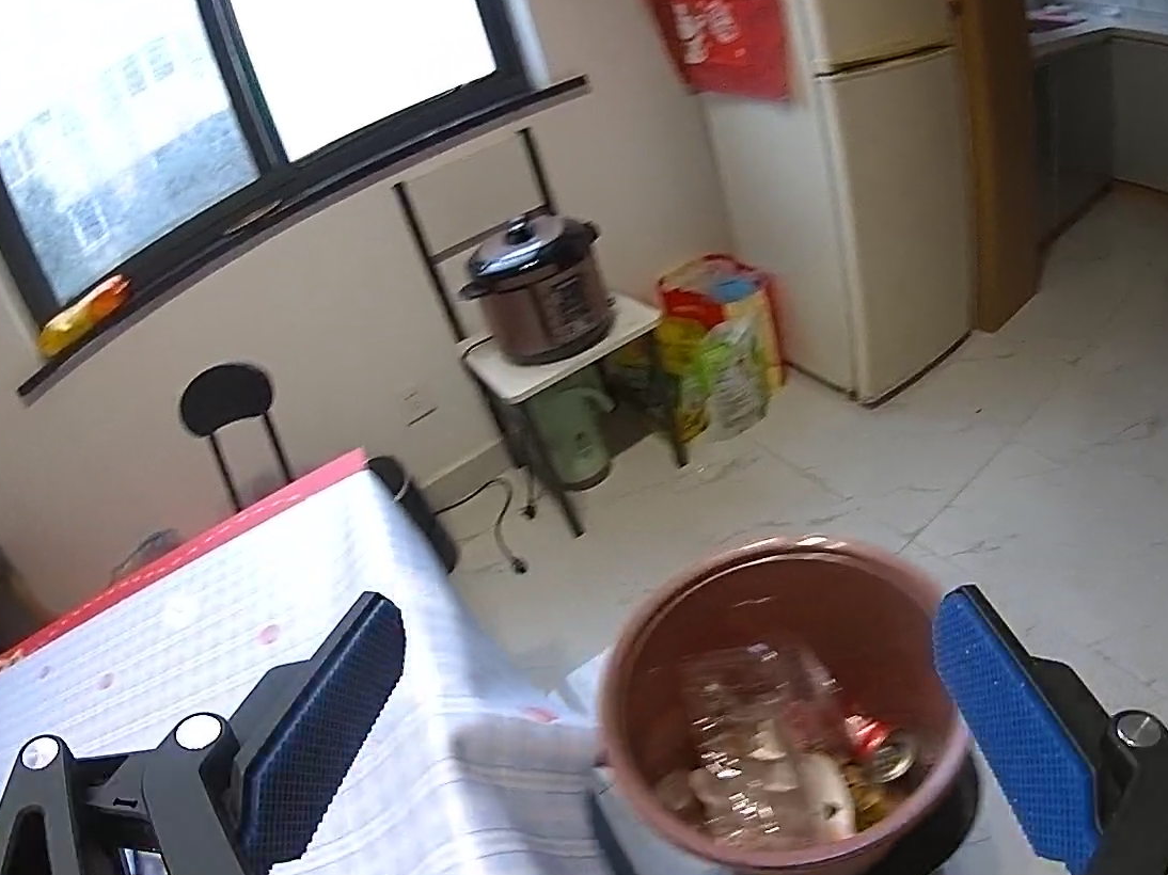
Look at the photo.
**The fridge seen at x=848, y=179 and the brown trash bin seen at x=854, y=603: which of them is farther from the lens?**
the fridge

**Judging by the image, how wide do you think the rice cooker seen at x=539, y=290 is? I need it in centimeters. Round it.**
26 cm

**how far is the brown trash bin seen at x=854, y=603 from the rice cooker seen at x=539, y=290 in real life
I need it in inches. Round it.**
37 in

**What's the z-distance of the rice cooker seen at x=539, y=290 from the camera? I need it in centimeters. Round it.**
124 cm

